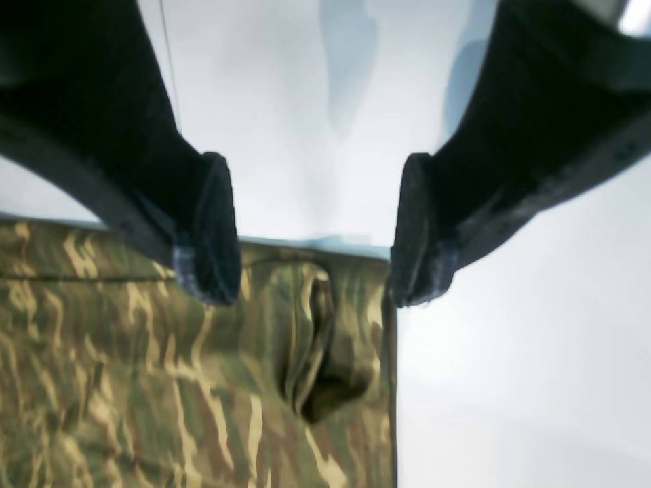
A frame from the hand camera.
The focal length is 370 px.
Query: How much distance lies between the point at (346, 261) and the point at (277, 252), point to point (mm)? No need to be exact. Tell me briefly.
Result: Looks like 42 mm.
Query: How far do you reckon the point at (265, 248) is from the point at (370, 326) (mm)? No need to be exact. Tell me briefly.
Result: approx 76 mm
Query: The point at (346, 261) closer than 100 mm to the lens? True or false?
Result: False.
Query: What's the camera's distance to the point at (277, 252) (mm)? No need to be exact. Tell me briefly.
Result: About 216 mm from the camera.
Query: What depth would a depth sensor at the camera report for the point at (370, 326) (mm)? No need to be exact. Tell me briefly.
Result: 203 mm or so.
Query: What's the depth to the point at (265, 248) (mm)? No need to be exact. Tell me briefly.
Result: The depth is 219 mm.
